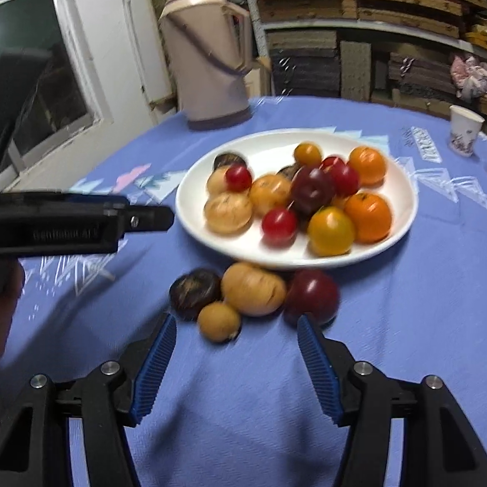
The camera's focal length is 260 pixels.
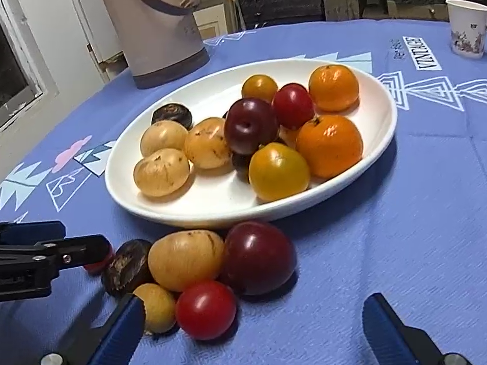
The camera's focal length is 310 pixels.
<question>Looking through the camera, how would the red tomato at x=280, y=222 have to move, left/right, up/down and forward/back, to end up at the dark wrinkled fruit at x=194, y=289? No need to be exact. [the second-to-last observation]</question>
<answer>7 cm left, 5 cm down, 2 cm back.</answer>
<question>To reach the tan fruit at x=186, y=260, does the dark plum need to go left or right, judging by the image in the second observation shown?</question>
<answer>Left.</answer>
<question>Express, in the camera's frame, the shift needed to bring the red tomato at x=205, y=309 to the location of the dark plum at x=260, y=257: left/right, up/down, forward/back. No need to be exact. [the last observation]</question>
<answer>3 cm right, 2 cm up, 1 cm forward.</answer>
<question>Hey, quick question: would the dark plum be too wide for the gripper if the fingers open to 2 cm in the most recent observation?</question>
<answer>Yes.</answer>
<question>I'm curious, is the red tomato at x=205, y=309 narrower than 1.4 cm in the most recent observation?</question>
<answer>No.</answer>
